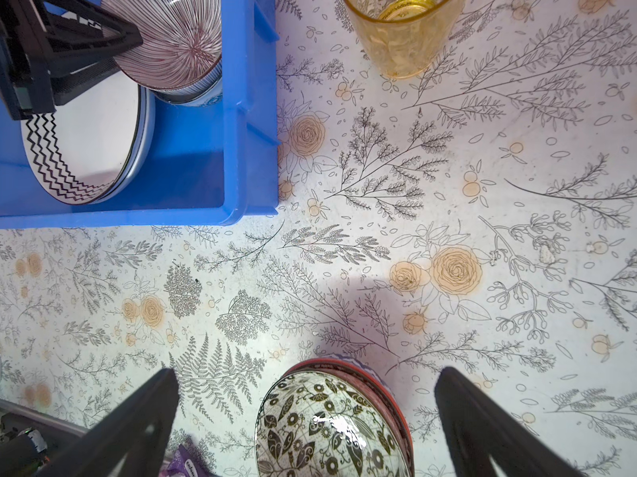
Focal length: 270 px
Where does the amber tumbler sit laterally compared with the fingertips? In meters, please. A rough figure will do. 0.06 m to the right
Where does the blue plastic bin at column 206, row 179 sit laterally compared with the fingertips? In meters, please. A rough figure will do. 0.11 m to the left
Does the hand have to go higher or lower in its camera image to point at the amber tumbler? up
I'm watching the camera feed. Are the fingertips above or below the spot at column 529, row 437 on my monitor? above
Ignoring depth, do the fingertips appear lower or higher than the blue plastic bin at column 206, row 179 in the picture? lower
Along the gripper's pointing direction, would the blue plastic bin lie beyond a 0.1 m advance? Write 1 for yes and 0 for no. 1
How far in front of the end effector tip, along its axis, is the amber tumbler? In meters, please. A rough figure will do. about 0.13 m
